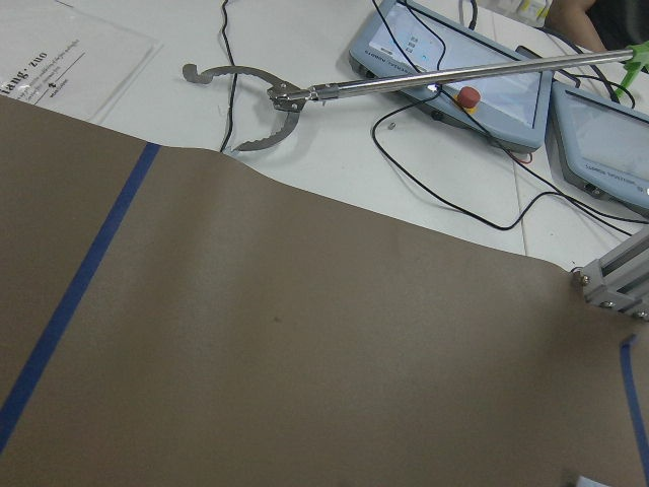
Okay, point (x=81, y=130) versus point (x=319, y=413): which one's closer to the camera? point (x=319, y=413)
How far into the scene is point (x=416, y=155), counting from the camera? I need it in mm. 606
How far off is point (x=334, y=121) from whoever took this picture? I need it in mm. 597
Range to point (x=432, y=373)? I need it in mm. 317
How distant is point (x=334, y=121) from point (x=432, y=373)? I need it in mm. 376
